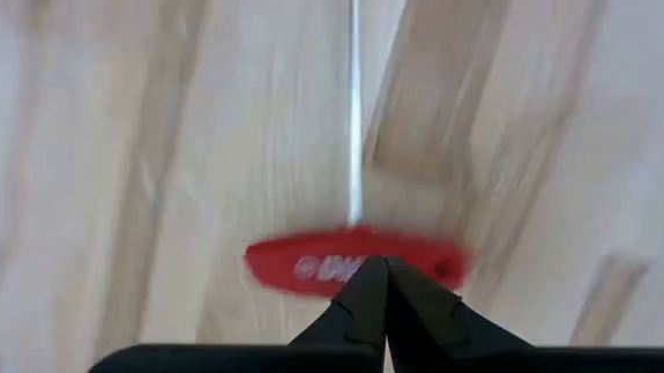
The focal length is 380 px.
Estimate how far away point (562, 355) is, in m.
0.04
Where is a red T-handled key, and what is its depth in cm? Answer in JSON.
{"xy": [305, 263], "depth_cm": 12.3}
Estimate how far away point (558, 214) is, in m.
0.12
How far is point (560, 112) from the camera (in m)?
0.12
